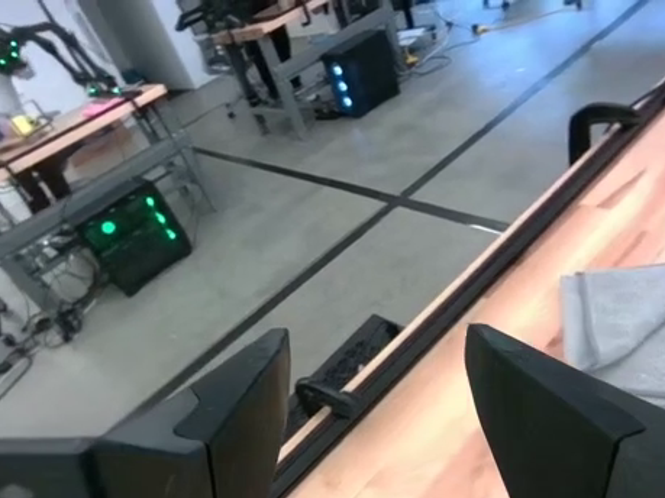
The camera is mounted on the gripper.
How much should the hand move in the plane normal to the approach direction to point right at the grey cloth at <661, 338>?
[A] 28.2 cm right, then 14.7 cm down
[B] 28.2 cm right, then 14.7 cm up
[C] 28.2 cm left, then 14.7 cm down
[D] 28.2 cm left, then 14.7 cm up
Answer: A
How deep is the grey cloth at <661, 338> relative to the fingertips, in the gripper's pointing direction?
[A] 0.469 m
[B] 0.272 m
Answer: B
